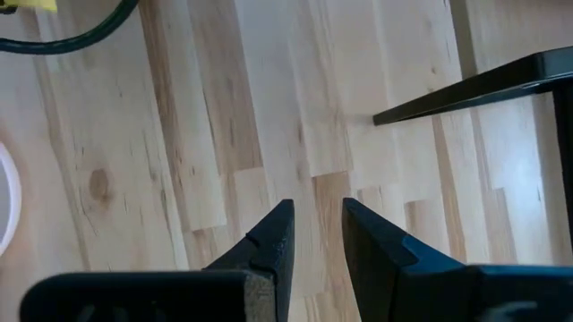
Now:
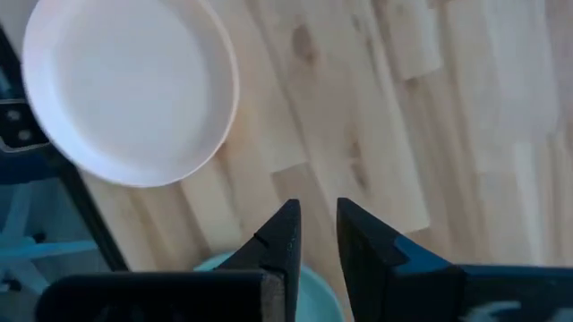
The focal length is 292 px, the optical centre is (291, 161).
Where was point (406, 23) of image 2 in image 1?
[197, 182]
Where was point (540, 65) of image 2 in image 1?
[310, 234]
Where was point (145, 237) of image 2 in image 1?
out of view
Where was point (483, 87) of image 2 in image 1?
hidden
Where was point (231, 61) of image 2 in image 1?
[14, 194]
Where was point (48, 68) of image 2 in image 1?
out of view
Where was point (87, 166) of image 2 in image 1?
out of view
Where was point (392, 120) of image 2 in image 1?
[178, 265]
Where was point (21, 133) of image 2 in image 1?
out of view
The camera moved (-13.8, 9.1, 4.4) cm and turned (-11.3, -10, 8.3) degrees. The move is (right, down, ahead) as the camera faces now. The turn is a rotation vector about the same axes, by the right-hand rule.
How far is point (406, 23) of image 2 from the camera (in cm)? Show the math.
Match in image 1: (197, 182)
Lens distortion: small
Without the rotation = (197, 182) rotated by (11.3, 10, -8.3) degrees = (250, 134)
Shift in x = 250 - 406 = -156 px
Pixels from centre = 250 - 291 = -41 px
Depth = (focal length * move right - pixels from centre * move ahead) / shift = (292 * (-13.8) - (-41) * 4.4) / (-156) = (-4029.6 - (-180.4)) / (-156) = -3849.2 / (-156) = 24.7 cm
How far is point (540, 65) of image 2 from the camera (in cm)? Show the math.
Match in image 1: (310, 234)
Lens distortion: small
Without the rotation = (310, 234) rotated by (11.3, 10, -8.3) degrees = (367, 169)
Shift in x = 367 - 540 = -173 px
Pixels from centre = 367 - 291 = 76 px
Depth = (focal length * move right - pixels from centre * move ahead) / shift = (292 * (-13.8) - 76 * 4.4) / (-173) = (-4029.6 - 334.4) / (-173) = -4364 / (-173) = 25.2 cm
